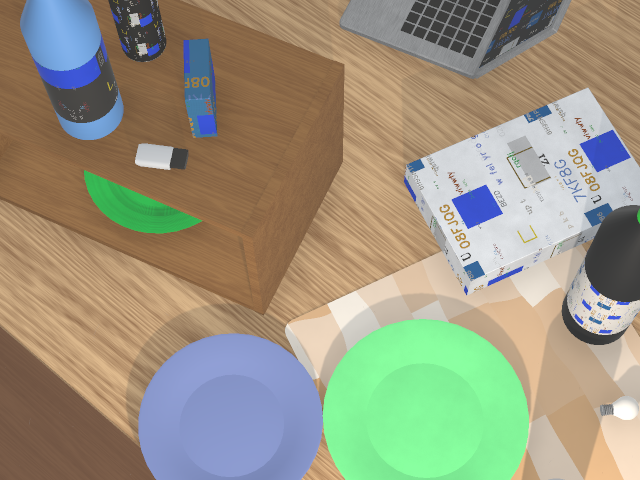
Prompt: Give the 3D distance separating the box at (524, 189) and the plate at (425, 406).
(1) 0.3 m
(2) 0.2 m
(3) 0.5 m
Response: 1

Prompt: Give me the range from the camera to the spot at pixel (137, 454).
(1) 2.2 m
(2) 4.2 m
Response: 1

Prompt: Who's closer to the camera, the spot at pixel (127, 43) or the spot at pixel (86, 468)?
(1) the spot at pixel (86, 468)
(2) the spot at pixel (127, 43)
Response: 2

Prompt: Tell me the distance between the spot at pixel (127, 43) and the spot at pixel (455, 423).
(1) 0.3 m
(2) 0.2 m
(3) 0.6 m
Response: 3

